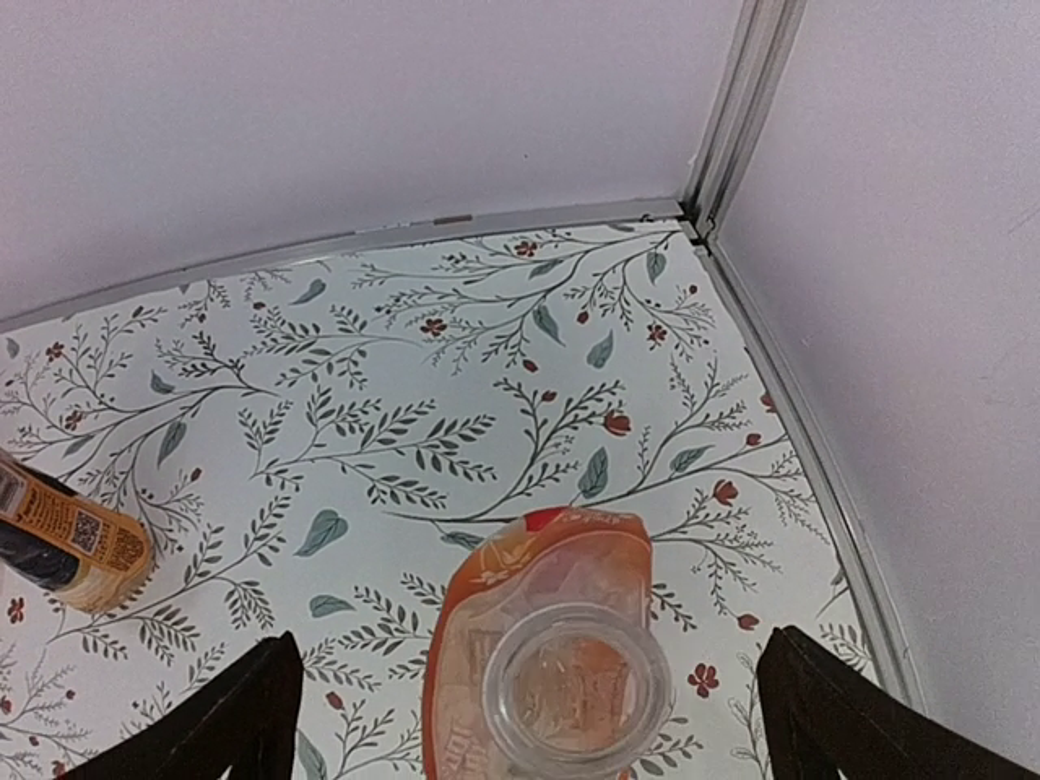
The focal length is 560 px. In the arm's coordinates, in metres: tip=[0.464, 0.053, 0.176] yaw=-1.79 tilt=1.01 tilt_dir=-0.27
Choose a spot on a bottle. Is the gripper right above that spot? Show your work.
Bottle: pixel (504, 683)
Going straight down, the gripper lands at: (523, 676)
Gap right in the picture ≈ -0.005 m
Gap up in the picture ≈ -0.002 m
Picture right, in the arm's axes = (cos(yaw), sin(yaw)) = (cos(-1.79), sin(-1.79)) = (-0.217, -0.976)
Picture up, in the arm's axes = (-sin(yaw), cos(yaw)) = (0.976, -0.217)
Move = gap right × picture right + gap up × picture up = -0.005 × (-0.217, -0.976) + (-0.002) × (0.976, -0.217) = (-0.001, 0.005) m
Target = tip + move = (0.464, 0.053) + (-0.001, 0.005) = (0.463, 0.058) m
Distance to move = √((-0.001)² + 0.005²) = 0.005 m
Lined up (within 0.02 m)? 0.005 < 0.02, so yes
